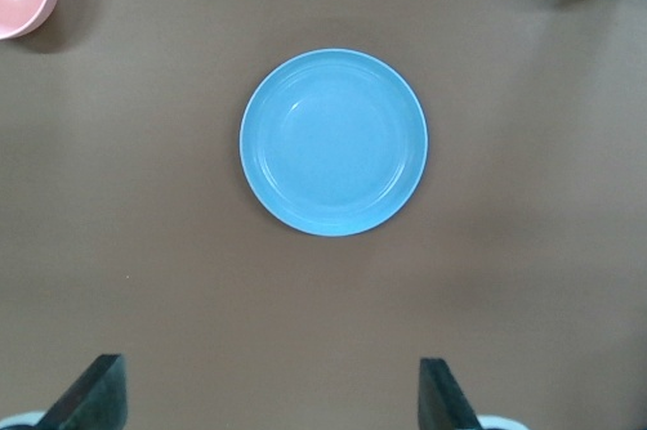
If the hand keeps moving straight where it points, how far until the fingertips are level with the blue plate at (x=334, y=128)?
15.4 inches
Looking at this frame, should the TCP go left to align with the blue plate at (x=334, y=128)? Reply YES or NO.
NO
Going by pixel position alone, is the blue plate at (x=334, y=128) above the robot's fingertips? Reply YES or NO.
YES
